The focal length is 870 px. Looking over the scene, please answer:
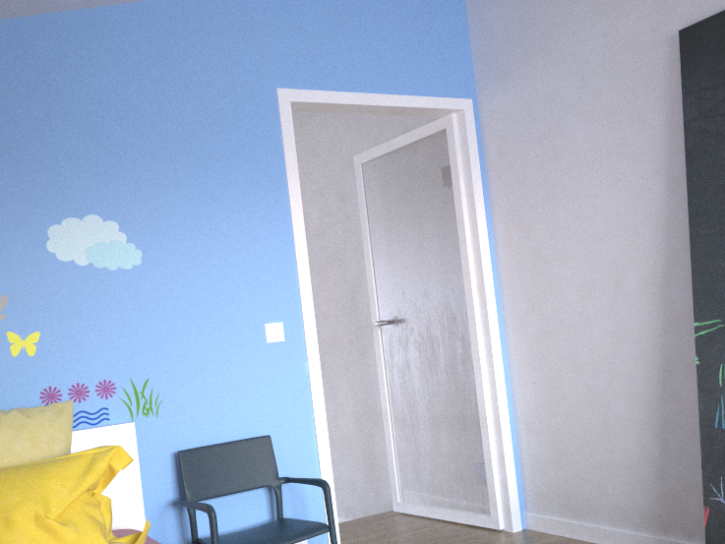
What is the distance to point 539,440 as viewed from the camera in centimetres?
406

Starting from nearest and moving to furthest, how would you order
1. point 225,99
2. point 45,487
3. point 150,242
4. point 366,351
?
point 45,487 < point 150,242 < point 225,99 < point 366,351

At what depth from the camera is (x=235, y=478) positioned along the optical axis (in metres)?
3.44

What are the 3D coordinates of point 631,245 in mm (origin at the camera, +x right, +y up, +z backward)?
(1090, 109, -3486)

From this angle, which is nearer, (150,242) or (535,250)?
(150,242)

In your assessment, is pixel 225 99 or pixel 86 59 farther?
pixel 225 99

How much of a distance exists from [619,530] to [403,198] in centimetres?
206

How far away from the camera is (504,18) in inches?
162

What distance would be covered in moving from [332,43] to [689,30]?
1.56 m

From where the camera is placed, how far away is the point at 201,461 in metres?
3.39

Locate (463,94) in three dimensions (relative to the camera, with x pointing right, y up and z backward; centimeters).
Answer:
(50, 87, -430)

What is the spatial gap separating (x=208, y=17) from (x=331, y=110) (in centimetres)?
68

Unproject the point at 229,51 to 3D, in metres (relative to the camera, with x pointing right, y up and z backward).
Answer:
(-0.55, 0.92, -3.74)

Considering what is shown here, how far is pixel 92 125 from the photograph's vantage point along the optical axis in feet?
11.3

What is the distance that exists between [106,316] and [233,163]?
2.69 feet

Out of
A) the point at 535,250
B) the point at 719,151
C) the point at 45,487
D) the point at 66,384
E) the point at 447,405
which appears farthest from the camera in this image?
the point at 447,405

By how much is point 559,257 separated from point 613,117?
0.67 meters

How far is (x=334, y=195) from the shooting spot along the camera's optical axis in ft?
18.8

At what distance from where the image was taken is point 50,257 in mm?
3298

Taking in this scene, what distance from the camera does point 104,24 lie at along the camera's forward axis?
138 inches

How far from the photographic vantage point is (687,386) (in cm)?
327

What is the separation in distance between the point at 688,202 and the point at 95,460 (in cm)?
220
